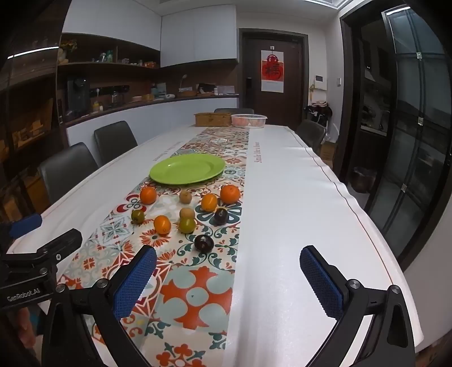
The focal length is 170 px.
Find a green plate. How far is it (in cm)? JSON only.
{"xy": [186, 168], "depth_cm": 51.3}
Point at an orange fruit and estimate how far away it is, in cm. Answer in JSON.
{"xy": [229, 194], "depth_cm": 34.6}
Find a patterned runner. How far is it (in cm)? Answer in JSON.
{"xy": [176, 324], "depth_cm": 15.3}
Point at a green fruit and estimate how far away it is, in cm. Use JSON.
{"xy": [187, 224], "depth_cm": 28.0}
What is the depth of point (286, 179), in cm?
46.0
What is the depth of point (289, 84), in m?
2.10
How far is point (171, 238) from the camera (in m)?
0.28
